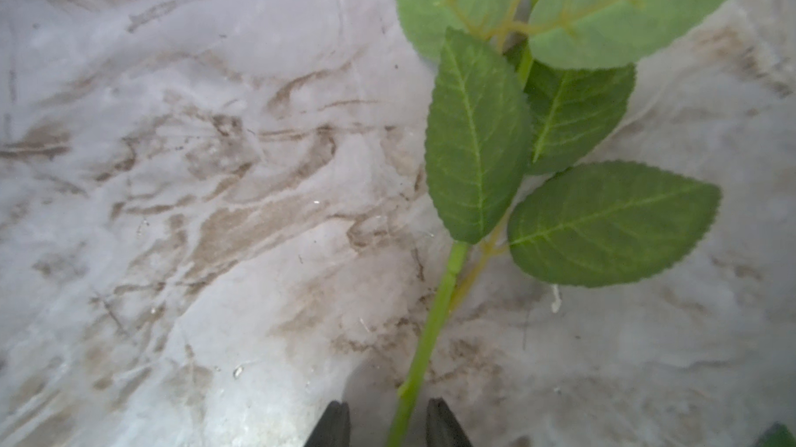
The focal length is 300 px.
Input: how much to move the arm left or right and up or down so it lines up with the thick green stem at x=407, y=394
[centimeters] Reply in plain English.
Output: 0.6 cm to the right and 0.3 cm up in the gripper's own frame.
